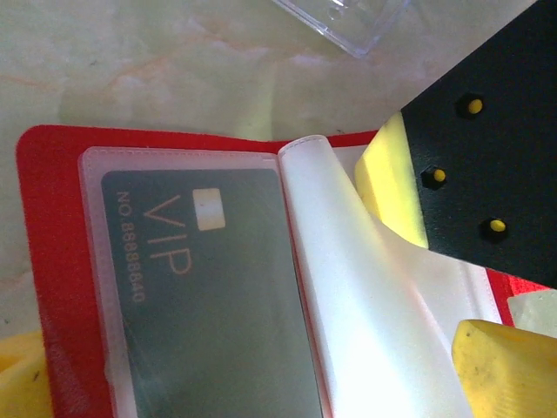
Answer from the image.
Prompt: How far are the open card holder located at column 48, row 261 and the spot at pixel column 159, row 401 from each other?
[1] 4.3 cm [2] 2.3 cm
Response: [1] 4.3 cm

Prompt: How far away does the open card holder located at column 48, row 261 sit from the point where this was shot?
[1] 7.8 cm [2] 1.8 cm [3] 3.7 cm
Response: [1] 7.8 cm

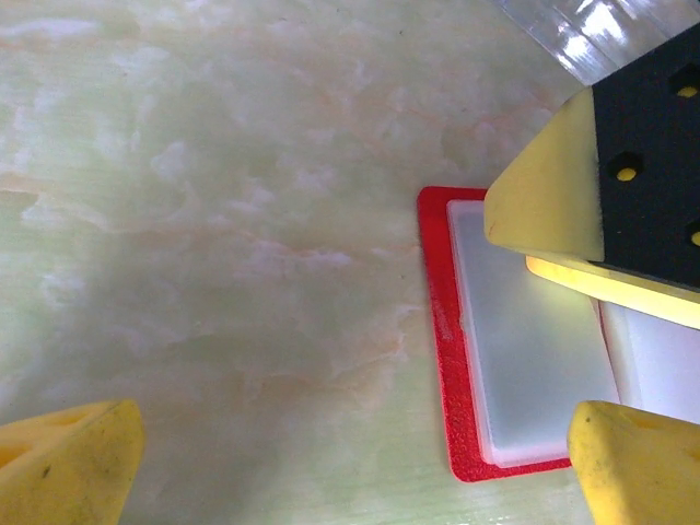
Prompt: How far are the pale pocket located at column 525, row 361 and the spot at pixel column 185, row 66 from each other?
[1] 52.8 cm [2] 93.4 cm [3] 29.8 cm [4] 16.9 cm
Response: [4] 16.9 cm

Prompt: How far away does the pale pocket located at column 525, row 361 sit from the point where this was shot?
[1] 8.1 cm [2] 11.5 cm [3] 23.3 cm [4] 16.4 cm
Response: [4] 16.4 cm

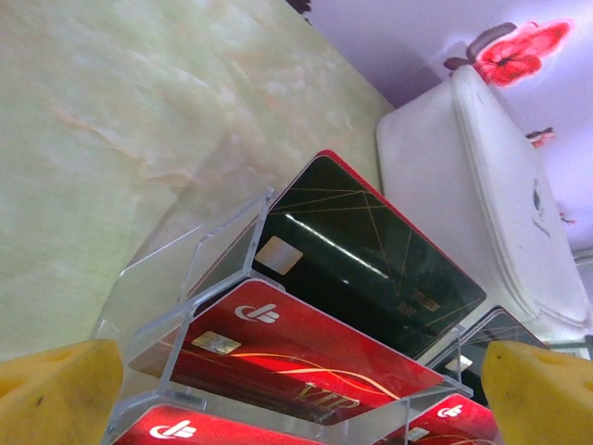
Prompt: How far are the spot at pixel column 385, row 324 and the spot at pixel column 268, row 336 from each other?
[1] 2.2 cm [2] 4.4 cm
Response: [2] 4.4 cm

Prompt: How far away does the spot at pixel column 532, row 60 sit from the point where this was shot?
[1] 63.2 cm [2] 39.2 cm
Response: [2] 39.2 cm

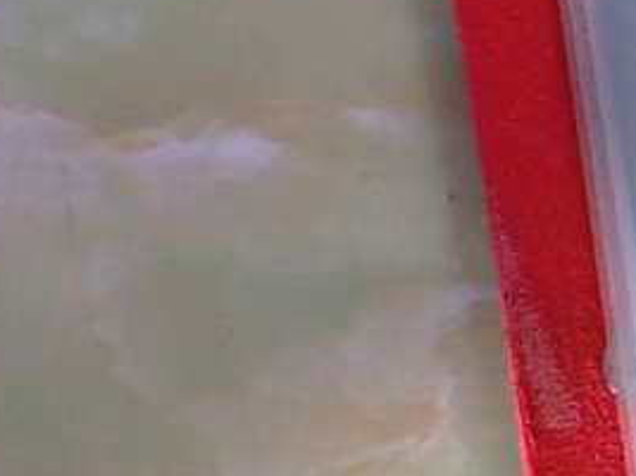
Prompt: How far are the spot at pixel column 310, row 293 and the spot at pixel column 284, row 146 from each other?
Response: 1.7 cm.

Prompt: How far away does the spot at pixel column 284, row 146 sit from the point where this was shot?
[1] 10.8 cm [2] 22.5 cm [3] 97.1 cm [4] 46.7 cm
Response: [1] 10.8 cm

